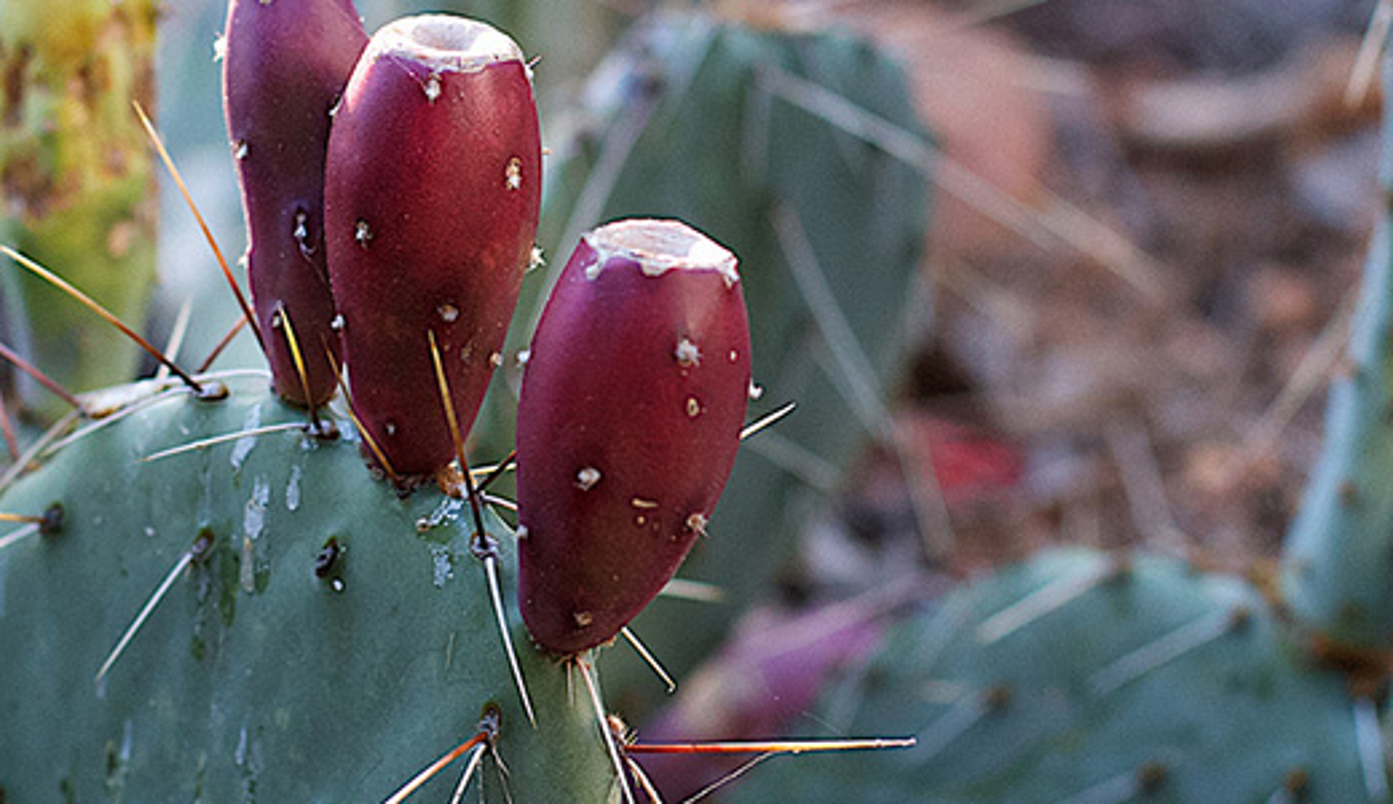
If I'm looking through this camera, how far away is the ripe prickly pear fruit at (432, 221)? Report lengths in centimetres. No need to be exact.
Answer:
33
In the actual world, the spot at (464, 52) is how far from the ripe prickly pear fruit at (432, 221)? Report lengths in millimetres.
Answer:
25
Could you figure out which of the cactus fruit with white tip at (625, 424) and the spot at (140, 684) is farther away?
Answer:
spot at (140, 684)
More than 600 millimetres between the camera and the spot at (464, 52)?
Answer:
No
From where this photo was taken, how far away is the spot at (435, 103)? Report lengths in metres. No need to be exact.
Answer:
0.32
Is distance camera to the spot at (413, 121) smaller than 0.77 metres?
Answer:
Yes
